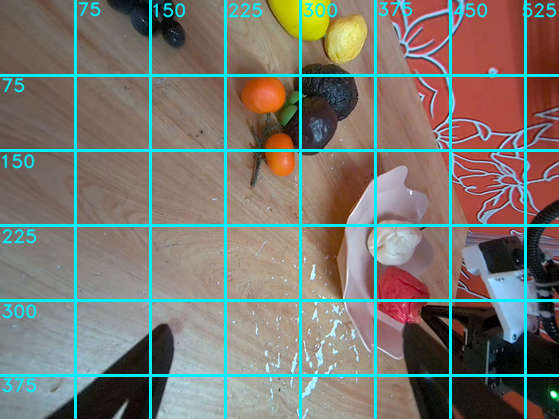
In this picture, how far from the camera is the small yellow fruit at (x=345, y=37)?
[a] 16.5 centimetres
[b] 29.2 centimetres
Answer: [b]
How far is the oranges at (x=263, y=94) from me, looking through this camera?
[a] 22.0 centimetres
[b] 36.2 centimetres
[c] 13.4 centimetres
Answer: [a]
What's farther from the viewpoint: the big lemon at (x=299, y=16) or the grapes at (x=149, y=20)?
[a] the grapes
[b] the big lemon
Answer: [b]
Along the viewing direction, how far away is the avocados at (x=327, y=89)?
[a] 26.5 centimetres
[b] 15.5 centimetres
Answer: [a]
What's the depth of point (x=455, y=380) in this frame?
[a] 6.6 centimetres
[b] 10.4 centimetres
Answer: [a]
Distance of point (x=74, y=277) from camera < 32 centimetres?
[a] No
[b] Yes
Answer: [b]
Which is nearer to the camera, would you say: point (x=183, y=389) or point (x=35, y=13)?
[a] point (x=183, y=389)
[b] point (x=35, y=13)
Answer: [b]
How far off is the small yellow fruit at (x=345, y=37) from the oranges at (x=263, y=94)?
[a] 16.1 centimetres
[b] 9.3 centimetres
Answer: [a]
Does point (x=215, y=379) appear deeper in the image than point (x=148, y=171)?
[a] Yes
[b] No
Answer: [a]
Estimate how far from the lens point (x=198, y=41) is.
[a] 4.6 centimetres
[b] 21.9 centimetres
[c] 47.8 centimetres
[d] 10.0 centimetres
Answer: [b]
